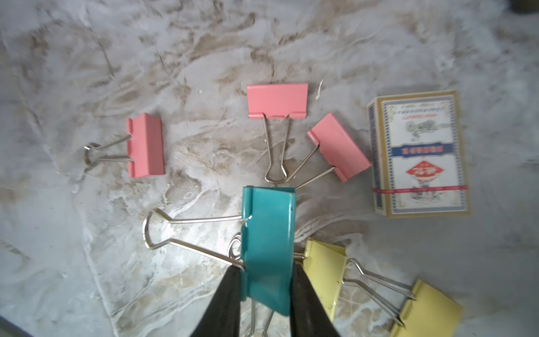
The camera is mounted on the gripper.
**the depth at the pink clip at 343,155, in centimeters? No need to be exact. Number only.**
15

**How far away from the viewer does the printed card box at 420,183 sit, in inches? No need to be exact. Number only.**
6

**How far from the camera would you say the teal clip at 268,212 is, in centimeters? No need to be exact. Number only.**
9

